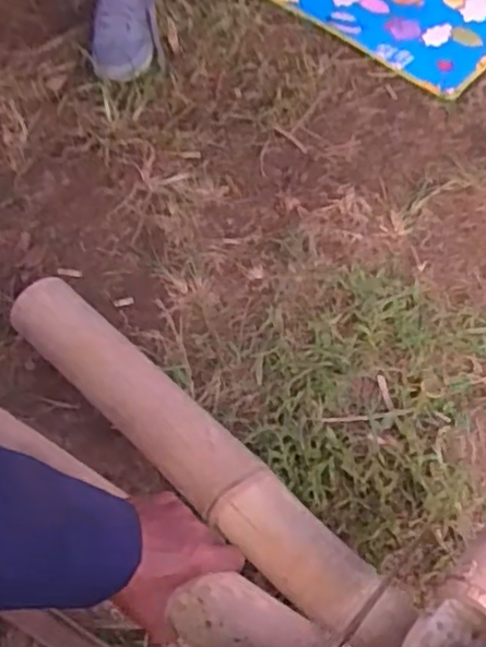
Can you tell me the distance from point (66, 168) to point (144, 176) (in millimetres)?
123

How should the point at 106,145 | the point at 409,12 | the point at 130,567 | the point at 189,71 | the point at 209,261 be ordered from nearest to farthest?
the point at 130,567 < the point at 209,261 < the point at 106,145 < the point at 189,71 < the point at 409,12

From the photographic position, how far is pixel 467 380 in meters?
1.009

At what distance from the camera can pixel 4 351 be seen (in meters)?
0.987

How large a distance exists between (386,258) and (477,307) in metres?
0.154

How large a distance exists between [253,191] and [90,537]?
76.2 cm

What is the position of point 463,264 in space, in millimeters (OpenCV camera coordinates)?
(340, -90, 1138)

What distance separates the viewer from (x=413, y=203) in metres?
1.176

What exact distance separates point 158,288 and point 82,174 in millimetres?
263

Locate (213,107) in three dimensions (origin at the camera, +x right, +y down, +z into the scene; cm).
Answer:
(-5.1, -38.1, 134.8)

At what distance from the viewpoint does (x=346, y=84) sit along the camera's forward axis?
4.564 ft

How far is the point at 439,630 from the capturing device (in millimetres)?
699

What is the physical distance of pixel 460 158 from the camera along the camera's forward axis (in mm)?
1276

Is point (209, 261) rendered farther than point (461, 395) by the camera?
Yes

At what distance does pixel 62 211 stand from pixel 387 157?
0.544m

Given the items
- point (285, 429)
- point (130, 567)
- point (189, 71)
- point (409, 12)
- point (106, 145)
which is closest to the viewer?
point (130, 567)

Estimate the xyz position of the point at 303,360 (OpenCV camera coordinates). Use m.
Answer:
(0.082, 0.051, 1.007)

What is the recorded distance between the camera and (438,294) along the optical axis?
1088mm

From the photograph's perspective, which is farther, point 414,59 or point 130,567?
point 414,59

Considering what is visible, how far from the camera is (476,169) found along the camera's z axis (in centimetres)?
123.8

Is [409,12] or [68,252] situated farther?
[409,12]

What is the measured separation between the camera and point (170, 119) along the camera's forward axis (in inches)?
52.82

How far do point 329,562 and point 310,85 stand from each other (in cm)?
93.8
